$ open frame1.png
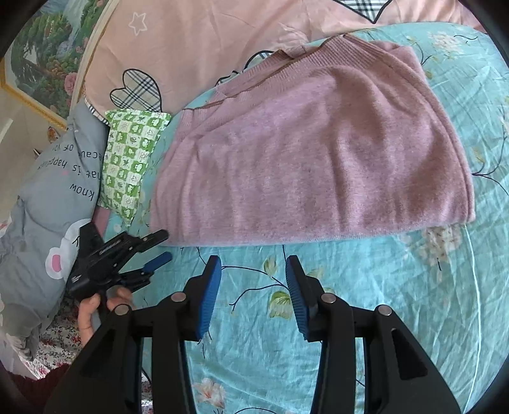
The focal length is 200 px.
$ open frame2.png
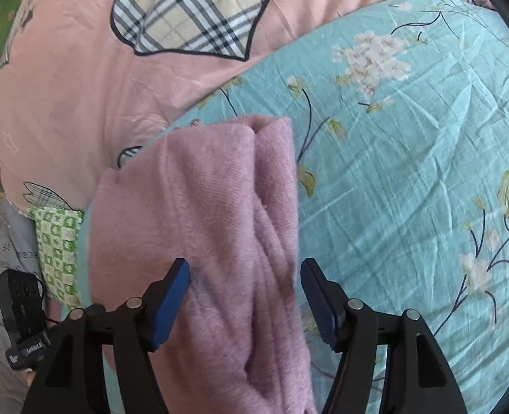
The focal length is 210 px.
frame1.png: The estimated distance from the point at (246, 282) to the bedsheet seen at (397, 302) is sixteen centimetres.
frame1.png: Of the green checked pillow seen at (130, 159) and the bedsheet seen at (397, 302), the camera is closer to the bedsheet.
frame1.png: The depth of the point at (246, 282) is twenty-two centimetres.
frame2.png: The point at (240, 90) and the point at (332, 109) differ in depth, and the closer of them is the point at (332, 109).
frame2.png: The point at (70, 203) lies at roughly forty-one centimetres from the camera.
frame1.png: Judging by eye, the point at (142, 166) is fifty-one centimetres from the camera.
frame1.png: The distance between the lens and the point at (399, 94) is fifteen centimetres.
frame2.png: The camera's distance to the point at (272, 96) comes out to eighteen centimetres.
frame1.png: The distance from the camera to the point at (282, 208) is twenty-one centimetres.
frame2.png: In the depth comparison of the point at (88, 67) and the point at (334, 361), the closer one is the point at (334, 361).
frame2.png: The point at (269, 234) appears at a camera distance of thirteen centimetres.
